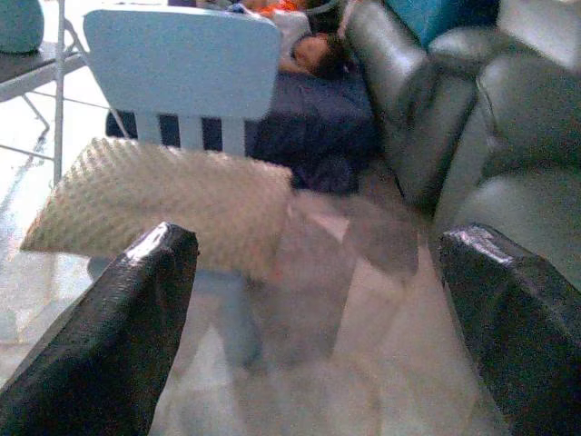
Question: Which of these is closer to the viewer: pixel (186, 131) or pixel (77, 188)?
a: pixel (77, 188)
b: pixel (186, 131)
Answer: a

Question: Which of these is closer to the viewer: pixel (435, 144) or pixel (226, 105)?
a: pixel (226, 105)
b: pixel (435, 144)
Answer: a

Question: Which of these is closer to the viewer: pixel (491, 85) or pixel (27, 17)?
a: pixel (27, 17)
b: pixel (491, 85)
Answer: b

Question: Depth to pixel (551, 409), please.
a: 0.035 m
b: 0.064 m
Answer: b

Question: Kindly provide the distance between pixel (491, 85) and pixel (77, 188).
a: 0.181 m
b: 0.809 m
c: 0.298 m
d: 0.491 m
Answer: b

